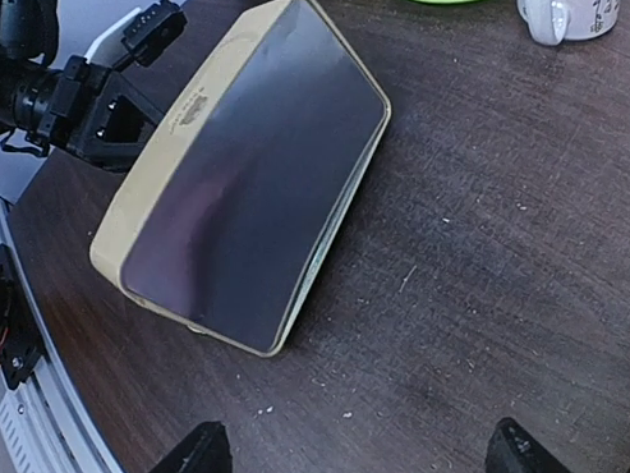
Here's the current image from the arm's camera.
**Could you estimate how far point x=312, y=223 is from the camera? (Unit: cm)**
The camera is 25.7 centimetres from point x=312, y=223.

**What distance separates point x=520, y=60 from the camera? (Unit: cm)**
Around 28.4 centimetres.

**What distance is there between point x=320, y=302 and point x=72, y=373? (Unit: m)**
Around 0.244 metres, point to point.

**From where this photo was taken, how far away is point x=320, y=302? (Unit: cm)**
27.2 centimetres.

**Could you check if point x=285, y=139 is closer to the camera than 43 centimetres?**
yes

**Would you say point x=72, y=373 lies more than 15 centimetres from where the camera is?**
yes

